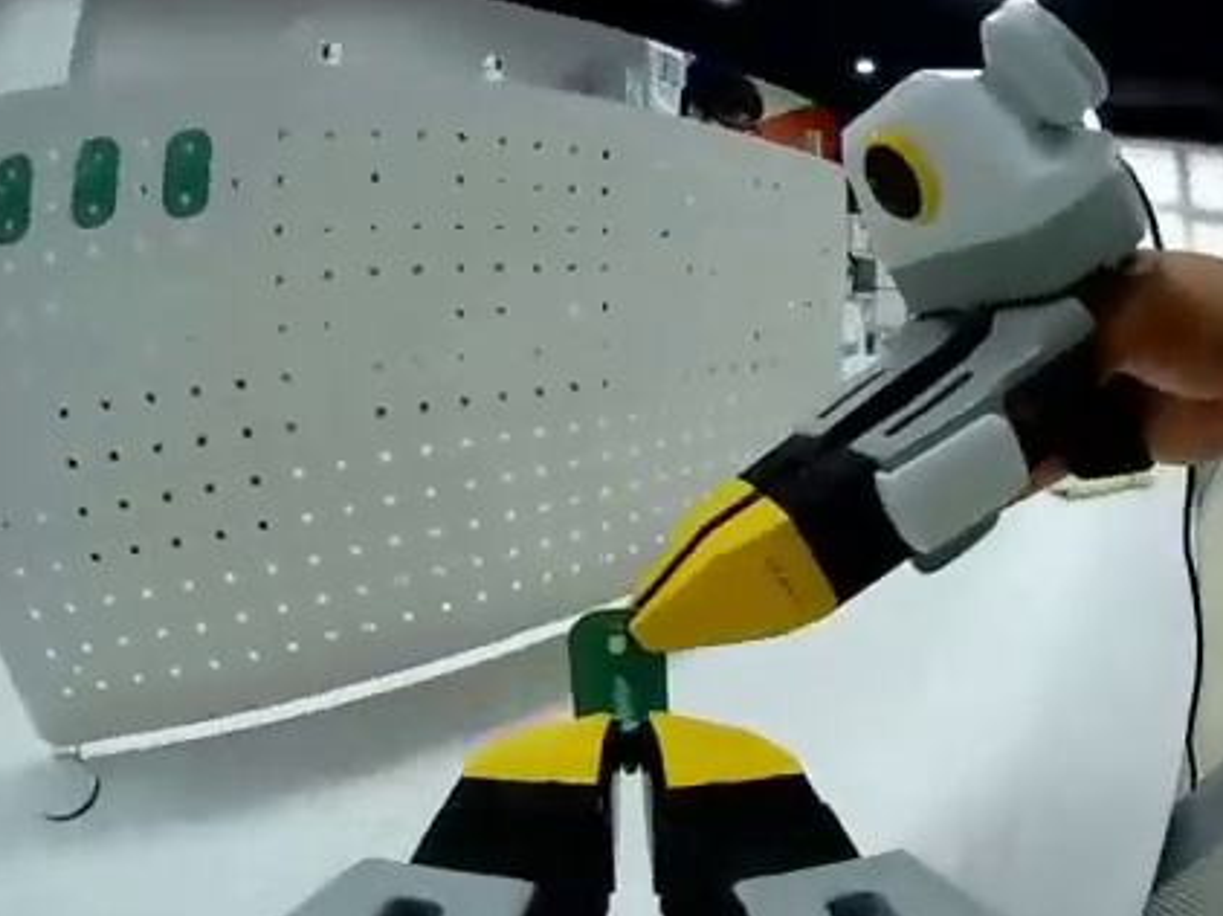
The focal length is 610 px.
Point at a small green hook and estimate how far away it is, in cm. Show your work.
Location: (610, 665)
Edge pixels: (569, 666), (665, 666)
Apparent size = 665 − 569 = 96 px
True size ≈ 2.3 cm
Distance from the camera = focal length × true size ÷ apparent size = 610 × 2.3 ÷ 96 = 14.6 cm
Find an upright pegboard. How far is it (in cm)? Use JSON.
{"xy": [401, 415], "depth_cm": 32.9}
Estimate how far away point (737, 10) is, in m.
3.125
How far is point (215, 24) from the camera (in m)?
1.802
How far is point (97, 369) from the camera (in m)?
0.219
